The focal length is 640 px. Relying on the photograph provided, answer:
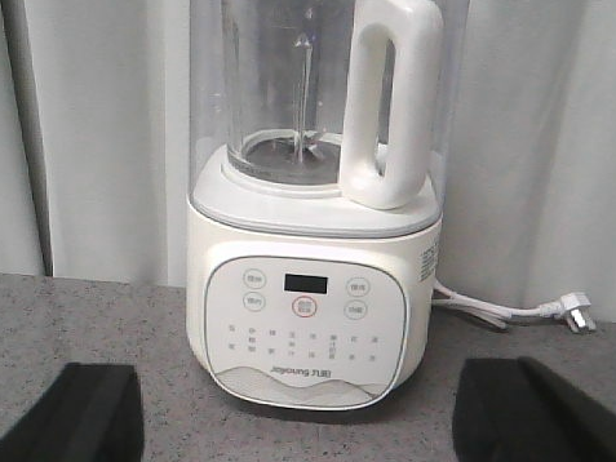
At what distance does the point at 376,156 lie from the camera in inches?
19.20

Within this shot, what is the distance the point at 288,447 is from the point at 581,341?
31.7 cm

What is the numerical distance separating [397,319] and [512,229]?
0.232 m

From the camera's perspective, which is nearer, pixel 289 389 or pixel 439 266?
pixel 289 389

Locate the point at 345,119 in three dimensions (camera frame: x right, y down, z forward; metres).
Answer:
(0.027, -0.081, 0.462)

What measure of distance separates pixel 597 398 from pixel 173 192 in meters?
0.429

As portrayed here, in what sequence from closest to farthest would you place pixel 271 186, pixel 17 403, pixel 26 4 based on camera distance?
pixel 271 186
pixel 17 403
pixel 26 4

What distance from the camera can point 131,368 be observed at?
0.351ft

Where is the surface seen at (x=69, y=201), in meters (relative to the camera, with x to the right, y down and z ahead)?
(-0.239, -0.029, 0.639)

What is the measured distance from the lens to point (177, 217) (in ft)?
2.107

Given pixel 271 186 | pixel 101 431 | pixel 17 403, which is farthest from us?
pixel 17 403

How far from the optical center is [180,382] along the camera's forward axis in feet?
1.776

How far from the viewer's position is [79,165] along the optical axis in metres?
0.621

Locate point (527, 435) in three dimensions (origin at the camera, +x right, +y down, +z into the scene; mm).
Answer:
(30, 28, 88)

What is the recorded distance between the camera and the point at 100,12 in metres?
0.570

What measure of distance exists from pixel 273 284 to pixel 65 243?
12.34 inches

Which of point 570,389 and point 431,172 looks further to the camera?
point 431,172

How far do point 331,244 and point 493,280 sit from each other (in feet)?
0.917

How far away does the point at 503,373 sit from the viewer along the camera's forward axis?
4.17 inches

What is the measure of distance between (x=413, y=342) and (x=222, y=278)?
15.2 cm

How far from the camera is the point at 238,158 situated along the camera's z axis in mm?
511

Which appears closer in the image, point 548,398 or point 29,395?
point 548,398

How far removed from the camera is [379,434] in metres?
0.498
